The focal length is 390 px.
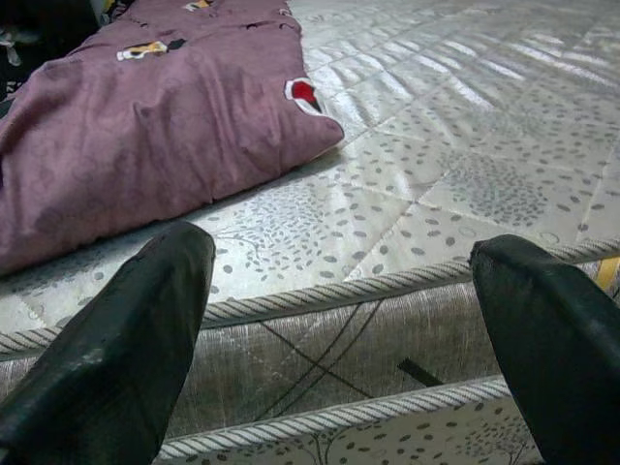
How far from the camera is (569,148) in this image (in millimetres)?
328

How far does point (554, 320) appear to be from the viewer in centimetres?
6.8

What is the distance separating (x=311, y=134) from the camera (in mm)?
314

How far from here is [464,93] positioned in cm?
45.2

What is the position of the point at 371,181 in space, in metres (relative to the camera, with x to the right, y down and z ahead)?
(0.047, -0.038, 0.307)

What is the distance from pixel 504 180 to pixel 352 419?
200 mm

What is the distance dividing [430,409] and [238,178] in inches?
7.84

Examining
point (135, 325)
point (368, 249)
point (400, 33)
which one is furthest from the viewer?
point (400, 33)

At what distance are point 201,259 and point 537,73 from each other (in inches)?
21.36

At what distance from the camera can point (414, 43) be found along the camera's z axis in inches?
26.19

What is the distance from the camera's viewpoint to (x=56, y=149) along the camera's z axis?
0.238 m

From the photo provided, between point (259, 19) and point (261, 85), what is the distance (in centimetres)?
56.6

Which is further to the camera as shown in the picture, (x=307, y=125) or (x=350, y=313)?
(x=307, y=125)

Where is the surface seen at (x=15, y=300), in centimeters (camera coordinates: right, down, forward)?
(-16.8, 4.0, 22.6)

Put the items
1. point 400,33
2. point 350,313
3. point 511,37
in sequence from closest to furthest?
point 350,313
point 511,37
point 400,33

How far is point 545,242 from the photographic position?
0.236 metres

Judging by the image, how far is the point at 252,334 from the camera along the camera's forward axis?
21.0cm

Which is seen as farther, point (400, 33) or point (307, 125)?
point (400, 33)

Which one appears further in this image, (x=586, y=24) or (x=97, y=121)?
(x=586, y=24)

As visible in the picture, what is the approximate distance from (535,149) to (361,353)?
23.8 centimetres

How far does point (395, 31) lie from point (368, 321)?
71.2cm

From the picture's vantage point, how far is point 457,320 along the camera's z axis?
0.717ft

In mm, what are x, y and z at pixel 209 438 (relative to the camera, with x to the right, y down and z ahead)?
(-56, 116, 221)
